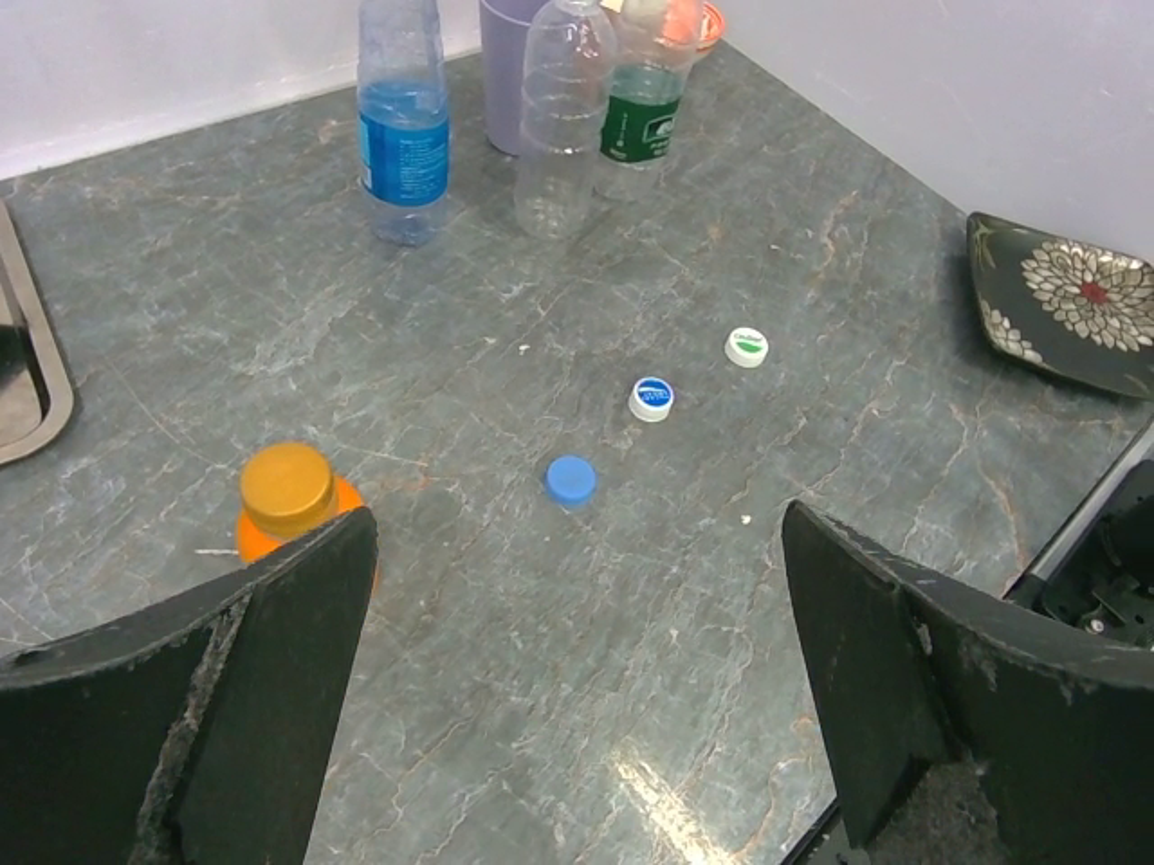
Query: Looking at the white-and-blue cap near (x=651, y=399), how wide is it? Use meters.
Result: 0.031 meters
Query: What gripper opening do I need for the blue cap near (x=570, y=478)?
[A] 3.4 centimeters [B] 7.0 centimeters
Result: [A]
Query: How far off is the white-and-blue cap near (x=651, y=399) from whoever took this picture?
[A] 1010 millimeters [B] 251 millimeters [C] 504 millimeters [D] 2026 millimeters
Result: [C]
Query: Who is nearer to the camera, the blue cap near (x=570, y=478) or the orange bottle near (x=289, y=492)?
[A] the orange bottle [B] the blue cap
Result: [A]
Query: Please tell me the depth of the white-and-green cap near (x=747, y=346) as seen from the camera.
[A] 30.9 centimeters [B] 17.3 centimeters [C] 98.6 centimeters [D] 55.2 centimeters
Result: [D]
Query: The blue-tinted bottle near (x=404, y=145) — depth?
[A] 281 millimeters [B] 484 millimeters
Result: [B]
